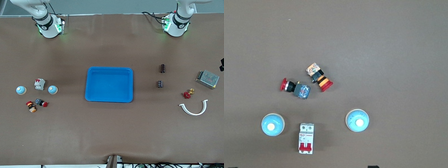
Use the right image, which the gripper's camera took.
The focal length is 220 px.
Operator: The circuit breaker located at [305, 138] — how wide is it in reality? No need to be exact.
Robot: roughly 4 centimeters
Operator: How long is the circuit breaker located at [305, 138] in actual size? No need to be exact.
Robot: roughly 8 centimeters
